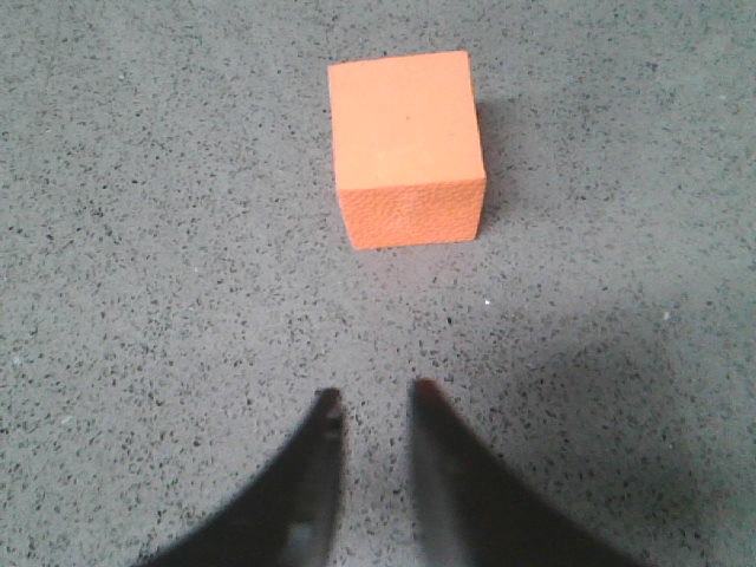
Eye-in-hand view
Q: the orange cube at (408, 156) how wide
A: Something like 58 mm.
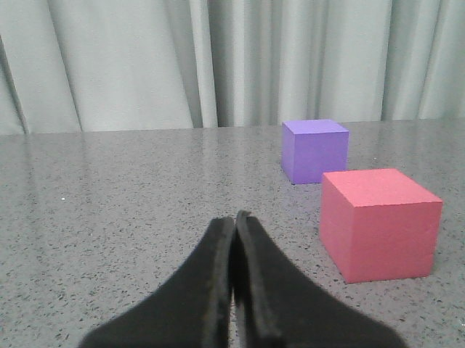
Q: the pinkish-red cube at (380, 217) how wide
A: Something like 83 mm.
